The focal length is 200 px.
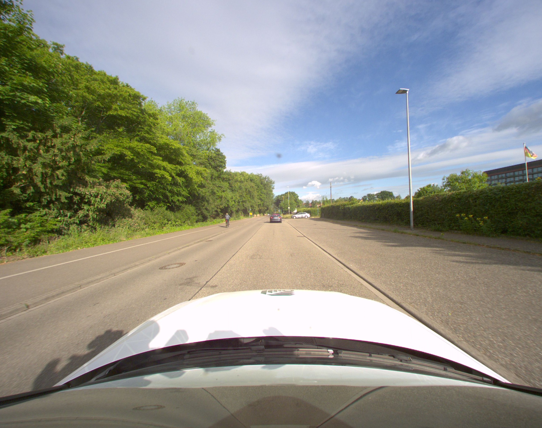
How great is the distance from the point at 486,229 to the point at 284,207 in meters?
63.8

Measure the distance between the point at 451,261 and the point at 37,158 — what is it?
15302 millimetres

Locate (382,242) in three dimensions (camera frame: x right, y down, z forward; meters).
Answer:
(4.97, 1.36, 9.36)

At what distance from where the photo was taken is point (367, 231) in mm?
14113

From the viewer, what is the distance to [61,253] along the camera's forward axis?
28.2 feet

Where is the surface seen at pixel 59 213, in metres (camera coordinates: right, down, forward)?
(-10.92, 0.02, 10.26)

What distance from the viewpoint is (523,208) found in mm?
7243

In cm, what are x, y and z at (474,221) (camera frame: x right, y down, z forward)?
(933, 39, 949)

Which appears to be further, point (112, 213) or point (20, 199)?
point (112, 213)

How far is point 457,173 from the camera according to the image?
1294 centimetres

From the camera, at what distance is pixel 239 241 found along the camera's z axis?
12.1m

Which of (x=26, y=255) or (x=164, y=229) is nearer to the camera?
(x=26, y=255)

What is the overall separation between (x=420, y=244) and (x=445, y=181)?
23.7 feet

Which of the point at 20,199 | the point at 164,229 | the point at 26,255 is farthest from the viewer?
the point at 164,229

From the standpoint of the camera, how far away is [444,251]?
6761 millimetres

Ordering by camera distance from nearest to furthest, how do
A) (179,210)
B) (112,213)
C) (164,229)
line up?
(112,213) → (164,229) → (179,210)

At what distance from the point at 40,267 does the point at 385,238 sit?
13.7 meters

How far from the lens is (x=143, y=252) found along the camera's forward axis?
9.01 m

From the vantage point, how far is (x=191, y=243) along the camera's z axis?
1181 centimetres

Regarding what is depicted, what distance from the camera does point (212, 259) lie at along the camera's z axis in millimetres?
7261

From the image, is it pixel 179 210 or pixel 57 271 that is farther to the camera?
pixel 179 210

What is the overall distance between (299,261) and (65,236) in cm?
1175

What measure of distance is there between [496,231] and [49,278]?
15419 mm
